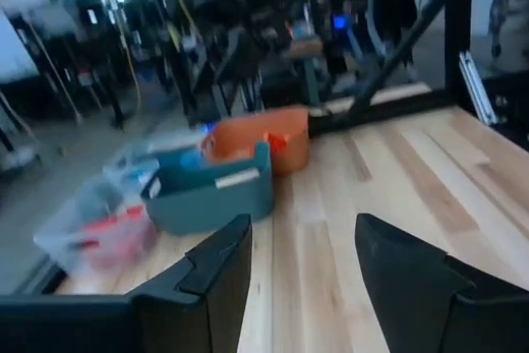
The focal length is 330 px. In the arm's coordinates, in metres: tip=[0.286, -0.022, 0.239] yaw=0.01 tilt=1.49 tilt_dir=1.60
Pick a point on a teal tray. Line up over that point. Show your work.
Teal tray: at (215, 190)
Spot straight below the gripper: below the picture
Gap right in the picture ≈ -0.125 m
Gap up in the picture ≈ 0.323 m
Picture right, in the arm's axes = (cos(yaw), sin(yaw)) = (cos(0.01), sin(0.01)) = (1.000, 0.010)
Picture up, in the arm's axes = (-sin(yaw), cos(yaw)) = (-0.010, 1.000)
Move = gap right × picture right + gap up × picture up = -0.125 × (1.000, 0.010) + 0.323 × (-0.010, 1.000) = (-0.128, 0.322) m
Target = tip + move = (0.286, -0.022) + (-0.128, 0.322) = (0.158, 0.300) m
Distance to move = √((-0.128)² + 0.322²) = 0.347 m
Already lined up (within 0.02 m)? 0.347 ≥ 0.02, so no
